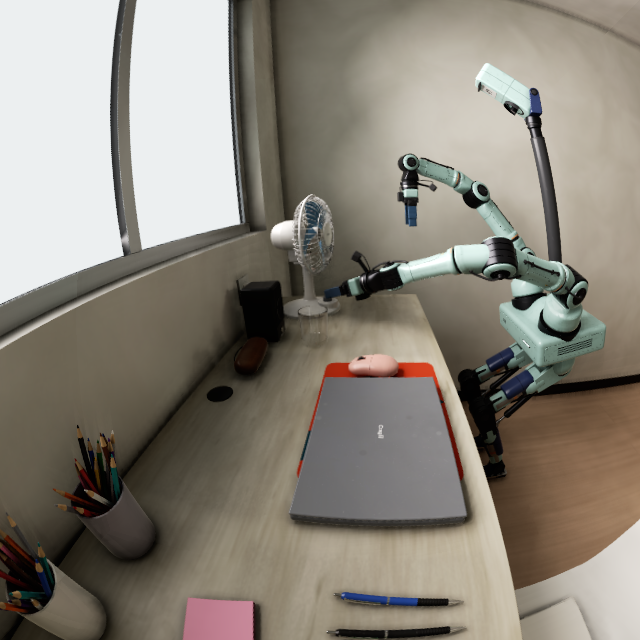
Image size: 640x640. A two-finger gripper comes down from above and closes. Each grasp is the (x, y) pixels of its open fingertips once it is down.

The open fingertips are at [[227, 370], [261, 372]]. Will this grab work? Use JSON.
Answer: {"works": false, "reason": "off_balance"}

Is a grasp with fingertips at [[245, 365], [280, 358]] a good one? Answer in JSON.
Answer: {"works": false, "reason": "finger_hits_object"}

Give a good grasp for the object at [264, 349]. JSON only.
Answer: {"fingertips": [[232, 369], [268, 361]]}

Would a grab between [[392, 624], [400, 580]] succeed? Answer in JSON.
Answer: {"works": true}

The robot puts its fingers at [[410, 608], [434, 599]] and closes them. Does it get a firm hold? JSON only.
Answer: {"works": false, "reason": "too_narrow"}

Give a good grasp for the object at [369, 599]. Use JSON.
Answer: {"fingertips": [[397, 615], [400, 589]]}

